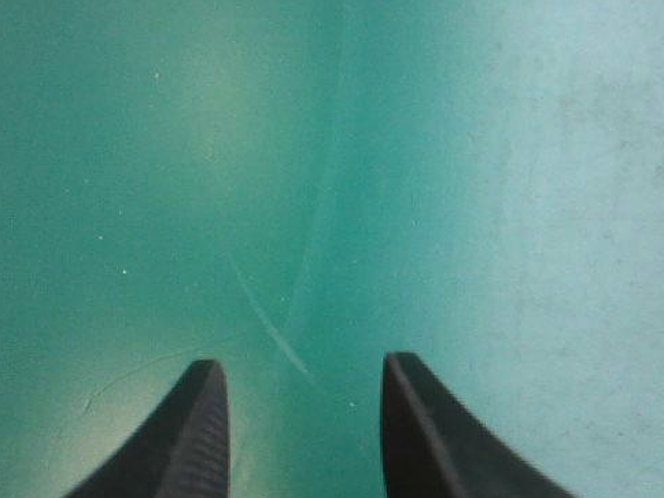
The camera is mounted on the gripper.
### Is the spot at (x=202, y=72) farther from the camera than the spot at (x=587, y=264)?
Yes

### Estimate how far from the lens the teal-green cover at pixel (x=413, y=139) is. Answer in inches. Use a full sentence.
The distance between the camera and the teal-green cover at pixel (x=413, y=139) comes out to 10.8 in.

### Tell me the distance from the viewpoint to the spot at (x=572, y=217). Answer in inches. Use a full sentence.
In this image, the depth of the spot at (x=572, y=217) is roughly 10.1 in.

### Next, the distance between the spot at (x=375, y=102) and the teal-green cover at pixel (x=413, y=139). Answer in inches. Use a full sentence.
The 3D distance between the spot at (x=375, y=102) and the teal-green cover at pixel (x=413, y=139) comes to 0.9 in.

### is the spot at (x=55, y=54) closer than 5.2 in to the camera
No

